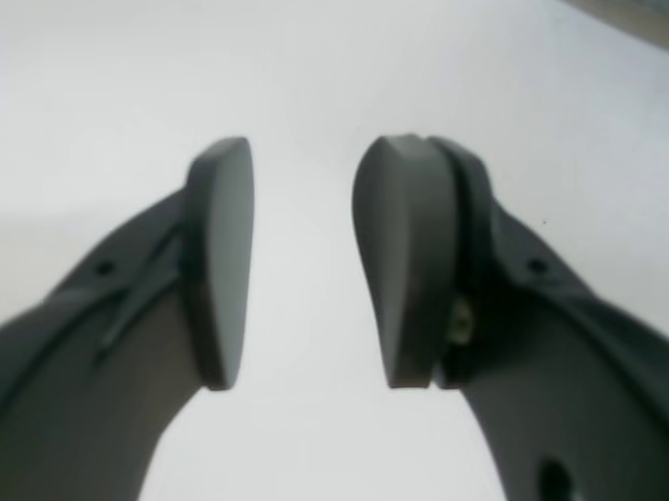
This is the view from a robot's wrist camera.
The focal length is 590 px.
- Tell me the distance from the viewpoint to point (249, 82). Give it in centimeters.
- 18.1 centimeters or so.
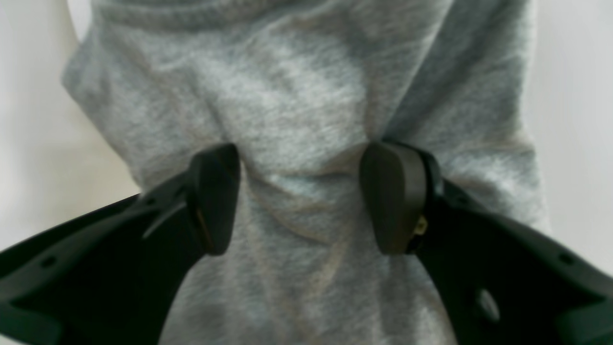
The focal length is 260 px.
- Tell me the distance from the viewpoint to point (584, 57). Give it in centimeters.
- 9.3 centimeters or so.
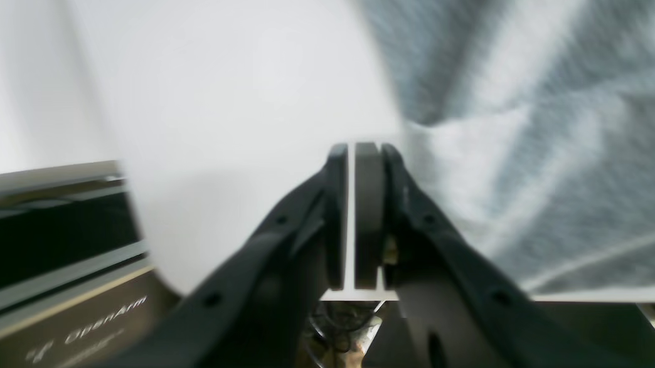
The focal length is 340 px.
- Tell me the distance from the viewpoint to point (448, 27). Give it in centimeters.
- 18.1 centimeters or so.
